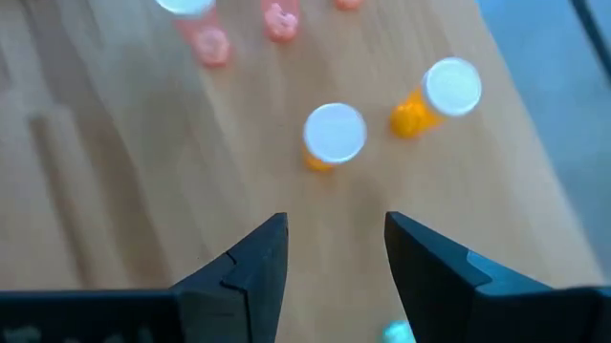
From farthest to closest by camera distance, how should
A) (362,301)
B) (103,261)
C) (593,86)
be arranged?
(593,86) > (103,261) > (362,301)

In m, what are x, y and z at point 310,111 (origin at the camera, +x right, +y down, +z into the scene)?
(0.003, -0.038, 0.195)

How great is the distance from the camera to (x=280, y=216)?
0.103m

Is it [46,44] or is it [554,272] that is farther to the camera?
[46,44]

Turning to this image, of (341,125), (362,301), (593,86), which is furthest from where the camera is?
(593,86)

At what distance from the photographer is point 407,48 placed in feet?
0.665

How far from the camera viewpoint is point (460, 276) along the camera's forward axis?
0.062 metres

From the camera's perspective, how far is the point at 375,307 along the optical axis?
18.7cm

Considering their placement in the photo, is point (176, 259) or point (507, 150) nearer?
point (507, 150)

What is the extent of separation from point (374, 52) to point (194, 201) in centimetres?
23.4

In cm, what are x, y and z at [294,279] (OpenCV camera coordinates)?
(-0.6, 6.5, 18.6)

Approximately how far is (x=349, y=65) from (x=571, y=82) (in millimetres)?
1206

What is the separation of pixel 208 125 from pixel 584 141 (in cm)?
122.1

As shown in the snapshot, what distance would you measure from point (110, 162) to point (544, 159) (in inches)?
15.19

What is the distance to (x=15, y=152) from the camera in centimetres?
32.3

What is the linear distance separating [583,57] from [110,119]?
4.535ft

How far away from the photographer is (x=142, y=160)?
33.0cm

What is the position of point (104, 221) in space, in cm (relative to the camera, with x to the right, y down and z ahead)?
(-20.8, 5.1, 32.2)

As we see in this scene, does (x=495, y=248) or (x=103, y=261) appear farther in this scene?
(x=103, y=261)

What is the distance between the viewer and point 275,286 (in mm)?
83

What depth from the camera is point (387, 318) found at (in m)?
0.187

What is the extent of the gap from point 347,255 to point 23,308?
0.551 feet

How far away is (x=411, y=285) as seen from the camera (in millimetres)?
85
